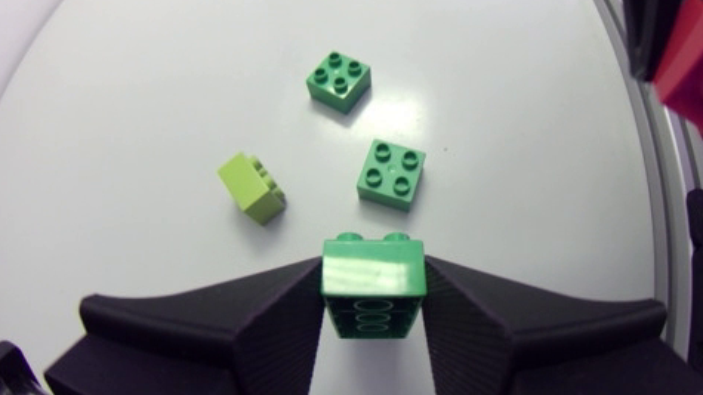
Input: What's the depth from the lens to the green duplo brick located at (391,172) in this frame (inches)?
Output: 7.3 inches
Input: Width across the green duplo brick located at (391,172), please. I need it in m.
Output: 0.030 meters
